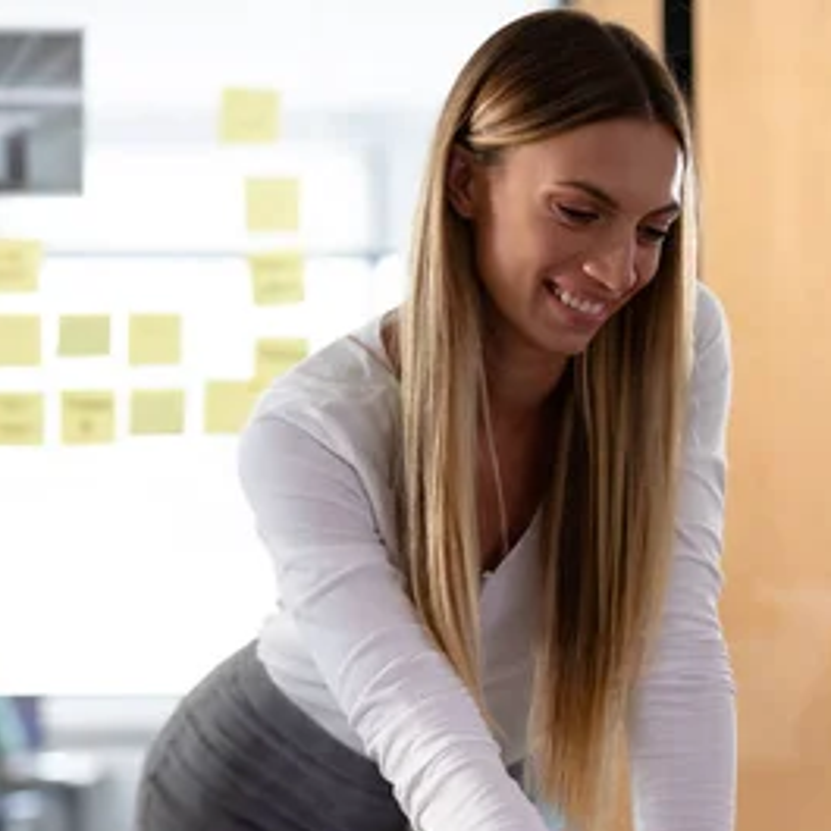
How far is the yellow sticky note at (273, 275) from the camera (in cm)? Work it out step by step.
Edges: (250, 278), (304, 278)
Actual size ~ 8.2 cm
Size in the image = 304 - 250 = 54 px
Focal length ~ 2190 px
Depth = focal length * actual size / size in the image = 2190 * 8.2 / 54 = 332.6 cm
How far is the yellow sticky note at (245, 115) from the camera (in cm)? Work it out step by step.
Edges: (218, 115), (280, 115)
Actual size ~ 9.4 cm
Size in the image = 280 - 218 = 62 px
Depth = focal length * actual size / size in the image = 2190 * 9.4 / 62 = 332.0 cm
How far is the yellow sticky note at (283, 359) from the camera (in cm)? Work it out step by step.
Edges: (254, 350), (308, 350)
Actual size ~ 8.1 cm
Size in the image = 308 - 254 = 54 px
Depth = focal length * actual size / size in the image = 2190 * 8.1 / 54 = 328.5 cm
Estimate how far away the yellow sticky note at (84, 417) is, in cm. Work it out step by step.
Edges: (60, 417), (116, 417)
Actual size ~ 8.5 cm
Size in the image = 116 - 60 = 56 px
Depth = focal length * actual size / size in the image = 2190 * 8.5 / 56 = 332.4 cm
